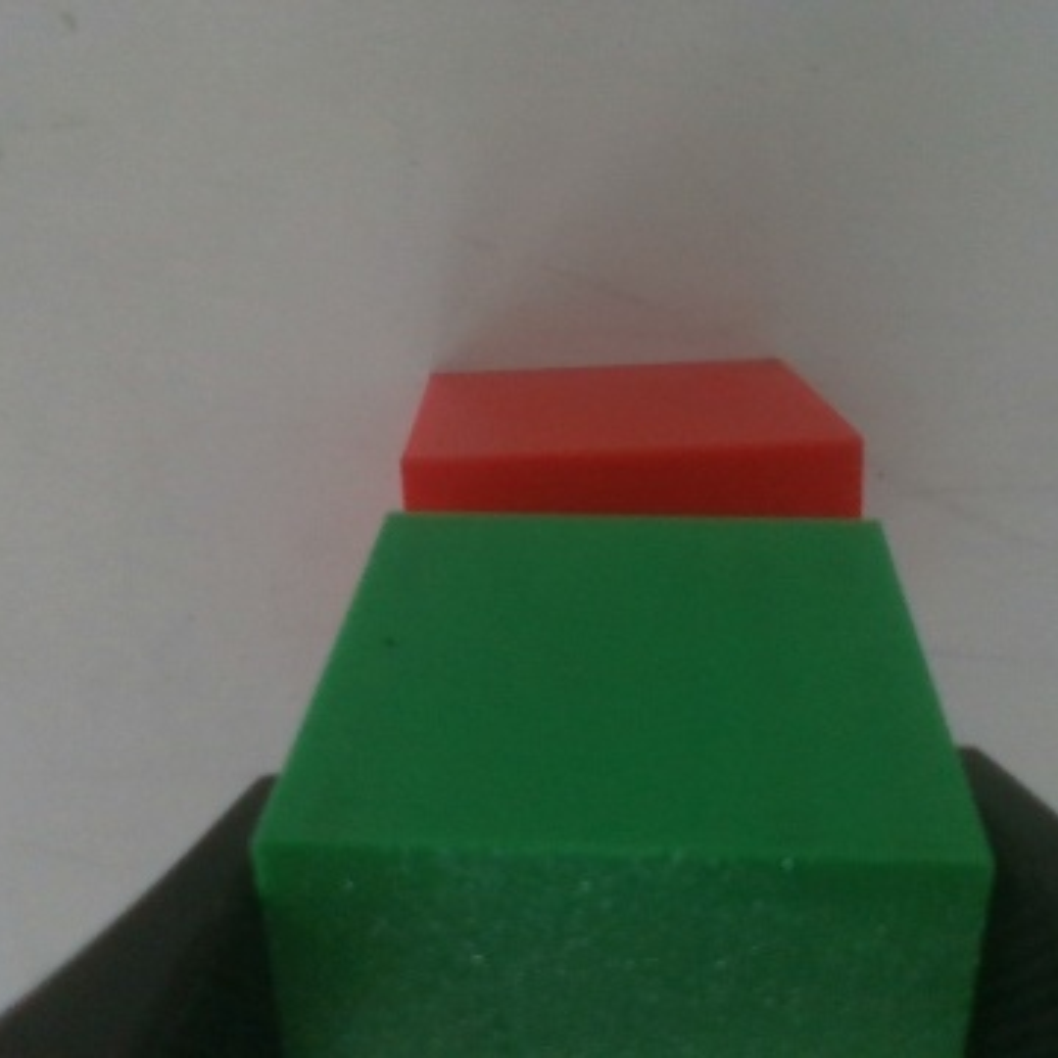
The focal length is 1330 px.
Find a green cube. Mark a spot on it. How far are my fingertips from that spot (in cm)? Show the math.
Where the fingertips would meet: at (631, 876), depth ~ 11.9 cm
Green cube: at (624, 841), depth ~ 8.9 cm
Ahead = object depth - fingertip depth = 8.9 - 11.9 = -3.0 cm
Right of the fingertips ~ -0.1 cm
Down from the fingertips ~ -1.0 cm
Total distance = sqrt(ahead**2 + right**2 + down**2) = sqrt((-3.0)**2 + (-0.1)**2 + (-1.0)**2) = 3.2 cm
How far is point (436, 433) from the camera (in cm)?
15.9
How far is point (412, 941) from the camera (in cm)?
9.2
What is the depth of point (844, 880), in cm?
9.1
